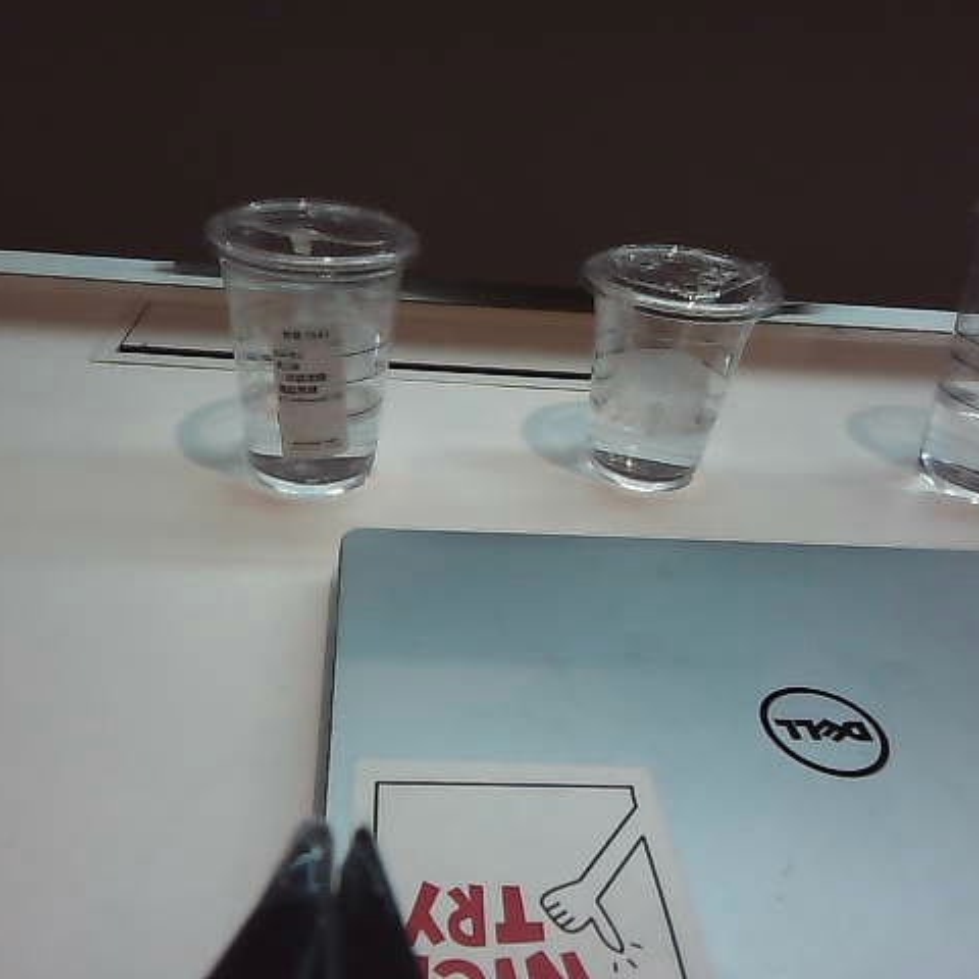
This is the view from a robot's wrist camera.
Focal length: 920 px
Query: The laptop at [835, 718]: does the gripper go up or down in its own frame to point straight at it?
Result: Down
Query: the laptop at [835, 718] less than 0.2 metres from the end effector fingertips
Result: No
